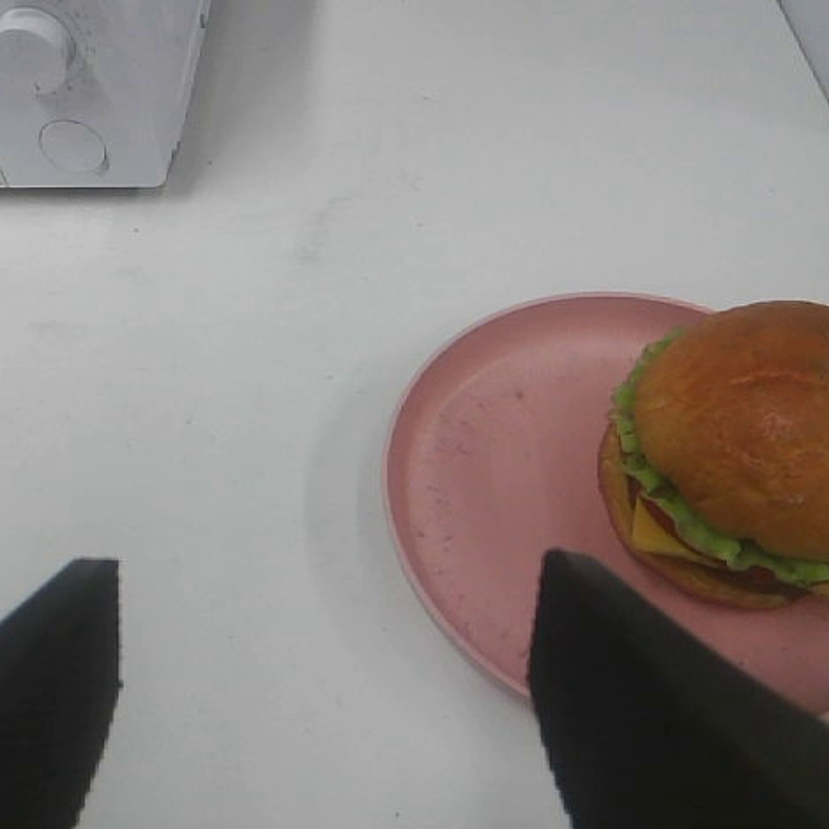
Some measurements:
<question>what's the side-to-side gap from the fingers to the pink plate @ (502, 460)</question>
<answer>right by 86 mm</answer>
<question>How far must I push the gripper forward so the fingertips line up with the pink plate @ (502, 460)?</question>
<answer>260 mm</answer>
